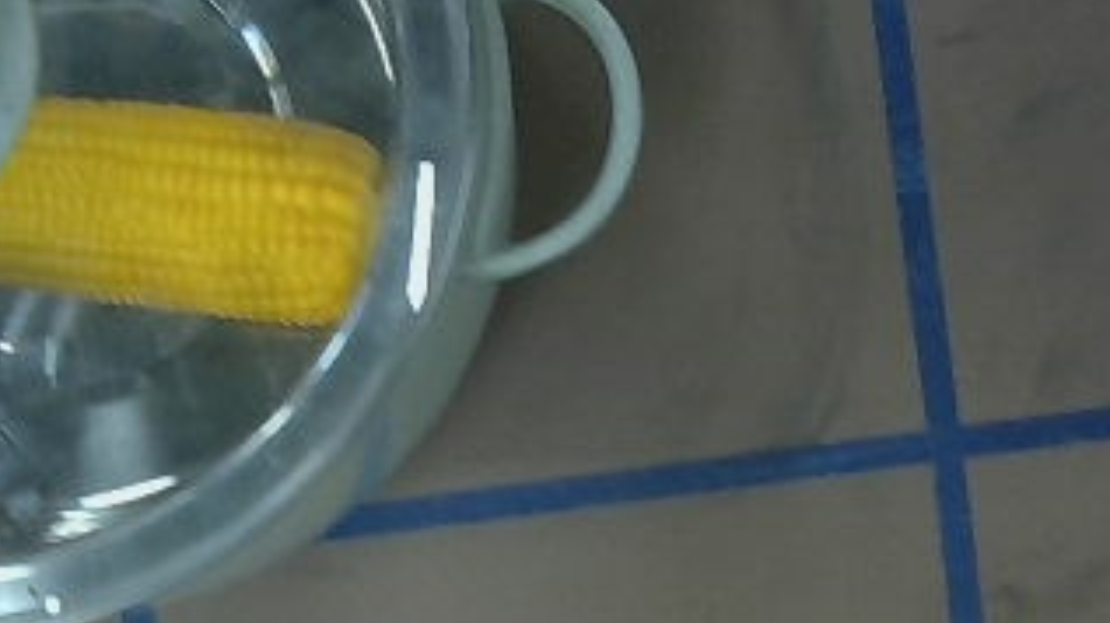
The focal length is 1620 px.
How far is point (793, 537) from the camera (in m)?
0.478
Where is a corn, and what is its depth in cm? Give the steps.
Position in the image: (124, 204)
Edge pixels: (91, 296), (117, 102)
Span in the image = √((117 − 91)² + (296 − 102)²) = 196 px
Real span ≈ 4.8 cm
Depth = focal length × real span ÷ span in the image = 1620 × 4.8 ÷ 196 = 39.7 cm
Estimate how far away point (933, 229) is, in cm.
47.6
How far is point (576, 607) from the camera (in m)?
0.479
